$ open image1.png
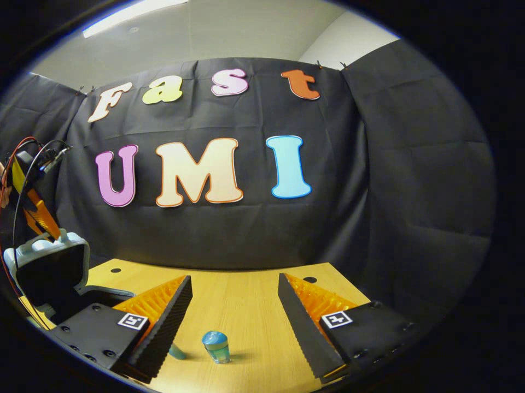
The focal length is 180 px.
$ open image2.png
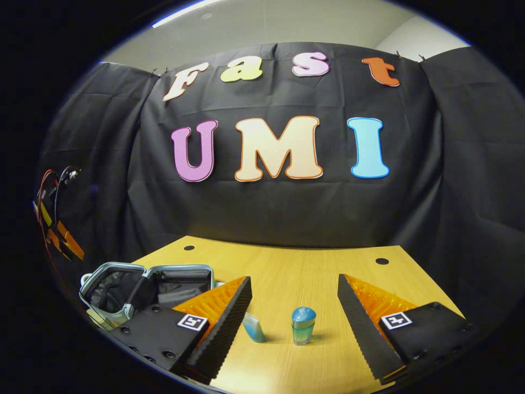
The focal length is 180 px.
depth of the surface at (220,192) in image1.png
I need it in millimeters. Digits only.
704

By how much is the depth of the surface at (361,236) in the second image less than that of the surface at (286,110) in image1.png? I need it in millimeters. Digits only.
150

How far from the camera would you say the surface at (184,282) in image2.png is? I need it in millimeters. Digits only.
483

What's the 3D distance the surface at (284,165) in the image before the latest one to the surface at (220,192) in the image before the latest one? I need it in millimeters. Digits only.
314

